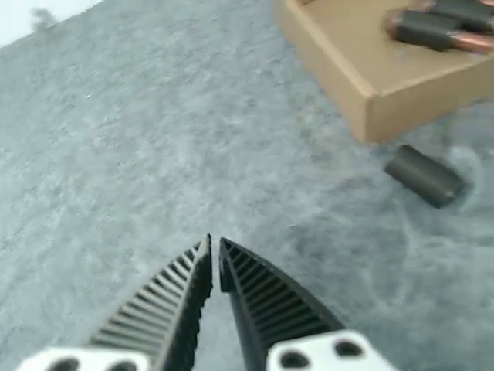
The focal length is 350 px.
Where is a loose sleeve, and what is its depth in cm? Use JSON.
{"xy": [424, 175], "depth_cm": 16.5}
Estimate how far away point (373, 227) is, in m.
0.165
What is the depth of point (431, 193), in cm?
16.2
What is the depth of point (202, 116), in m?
0.222
